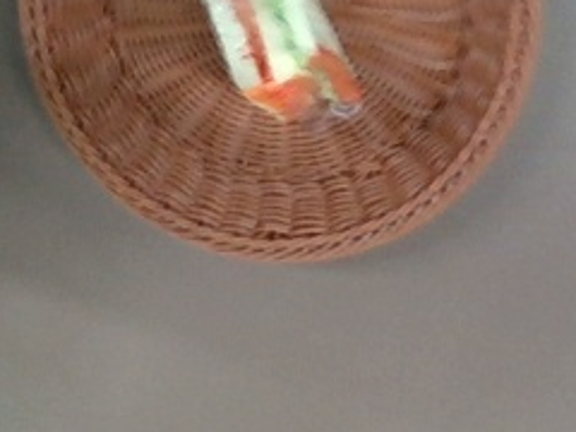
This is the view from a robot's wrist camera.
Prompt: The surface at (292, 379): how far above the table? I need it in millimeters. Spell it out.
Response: Zero millimetres.

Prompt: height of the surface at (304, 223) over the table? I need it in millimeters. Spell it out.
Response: Thirty-seven millimetres.

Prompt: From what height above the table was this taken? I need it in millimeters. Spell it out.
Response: Five hundred seventy millimetres.

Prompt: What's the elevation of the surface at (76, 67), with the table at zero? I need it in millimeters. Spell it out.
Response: Thirty-five millimetres.

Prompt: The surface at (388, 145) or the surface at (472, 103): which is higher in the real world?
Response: The surface at (472, 103).

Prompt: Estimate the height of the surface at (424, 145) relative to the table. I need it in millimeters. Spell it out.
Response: Twenty-seven millimetres.

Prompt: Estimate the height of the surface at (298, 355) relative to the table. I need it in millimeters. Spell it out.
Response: Zero millimetres.

